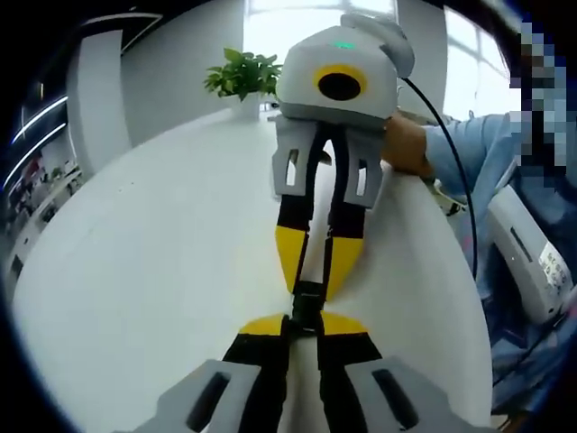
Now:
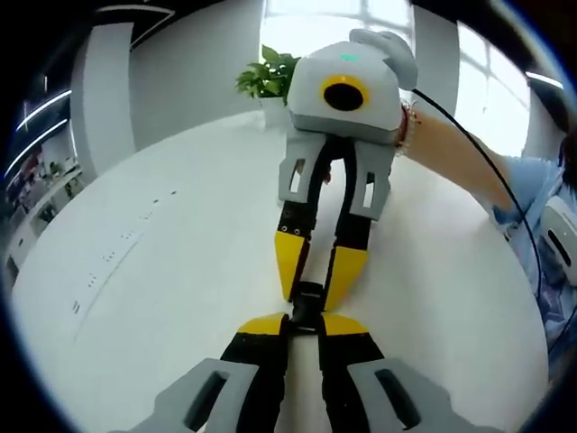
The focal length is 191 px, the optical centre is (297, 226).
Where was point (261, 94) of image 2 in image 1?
[224, 93]
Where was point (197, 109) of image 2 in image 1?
[179, 109]
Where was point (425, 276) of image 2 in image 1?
[247, 230]
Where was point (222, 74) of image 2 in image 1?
[200, 75]
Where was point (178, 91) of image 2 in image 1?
[160, 95]
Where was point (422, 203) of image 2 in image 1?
hidden
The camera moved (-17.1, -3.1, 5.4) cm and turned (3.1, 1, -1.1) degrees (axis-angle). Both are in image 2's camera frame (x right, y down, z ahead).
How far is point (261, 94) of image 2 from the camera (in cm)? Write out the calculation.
Same point in image 1: (224, 93)
Lens distortion: too large to triangulate
Depth by eye ≈ 60.6 cm
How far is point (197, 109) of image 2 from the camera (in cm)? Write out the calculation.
Same point in image 1: (179, 109)
Lens distortion: too large to triangulate
Depth by eye ≈ 84.2 cm
